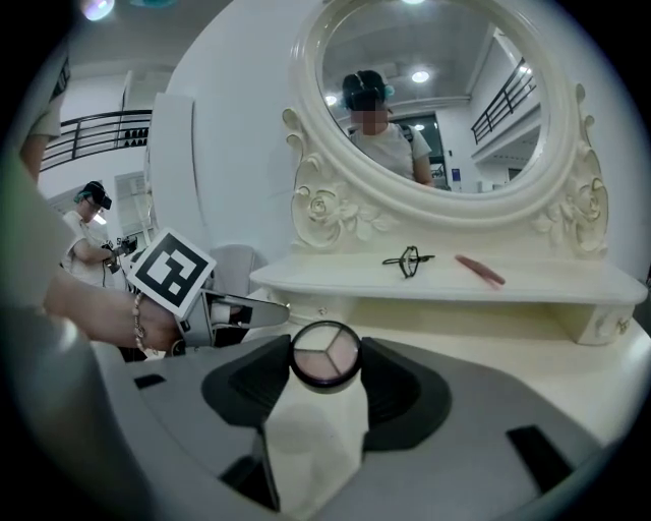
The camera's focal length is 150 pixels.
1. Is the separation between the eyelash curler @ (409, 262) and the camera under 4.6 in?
Nope
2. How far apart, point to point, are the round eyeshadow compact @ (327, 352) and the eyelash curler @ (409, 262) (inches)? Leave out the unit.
5.7
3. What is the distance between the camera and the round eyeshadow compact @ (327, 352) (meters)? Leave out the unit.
0.091
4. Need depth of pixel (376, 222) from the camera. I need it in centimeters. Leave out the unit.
25.4
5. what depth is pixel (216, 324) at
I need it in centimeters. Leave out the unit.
14.3
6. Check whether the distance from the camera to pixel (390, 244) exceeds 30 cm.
Nope
